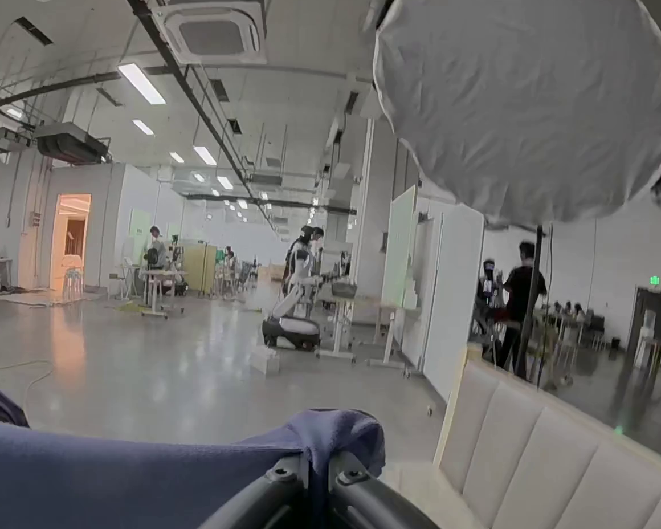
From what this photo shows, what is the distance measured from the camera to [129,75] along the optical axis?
3356 millimetres

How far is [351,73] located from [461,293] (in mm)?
4661

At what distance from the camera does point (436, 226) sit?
135.64 inches

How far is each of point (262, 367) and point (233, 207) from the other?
4.99 m

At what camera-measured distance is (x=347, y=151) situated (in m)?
7.03

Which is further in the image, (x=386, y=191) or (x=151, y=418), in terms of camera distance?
(x=386, y=191)

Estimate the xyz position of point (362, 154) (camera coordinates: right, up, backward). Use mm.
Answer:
(696, 2446, -6925)

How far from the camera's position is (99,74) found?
11.710ft

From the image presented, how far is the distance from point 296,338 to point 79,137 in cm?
603.6

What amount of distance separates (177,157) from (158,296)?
3717 mm

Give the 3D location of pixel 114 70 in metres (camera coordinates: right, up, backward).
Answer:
(-3.157, 3.082, -3.662)

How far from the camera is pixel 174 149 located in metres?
6.97

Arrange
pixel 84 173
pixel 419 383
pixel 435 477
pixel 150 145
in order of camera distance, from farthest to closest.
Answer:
pixel 150 145 → pixel 84 173 → pixel 419 383 → pixel 435 477

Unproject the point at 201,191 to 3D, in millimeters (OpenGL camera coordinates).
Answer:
(-3040, 1821, -7265)

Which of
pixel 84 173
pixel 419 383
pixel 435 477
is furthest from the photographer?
pixel 84 173

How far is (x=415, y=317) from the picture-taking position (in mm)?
3726

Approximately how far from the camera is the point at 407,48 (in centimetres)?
76.2

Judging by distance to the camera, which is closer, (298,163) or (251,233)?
(251,233)

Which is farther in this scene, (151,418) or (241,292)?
(241,292)

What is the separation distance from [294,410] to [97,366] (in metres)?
1.97

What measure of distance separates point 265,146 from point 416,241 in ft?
16.67

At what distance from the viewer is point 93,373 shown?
7.331 feet

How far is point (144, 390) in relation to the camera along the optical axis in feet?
6.96
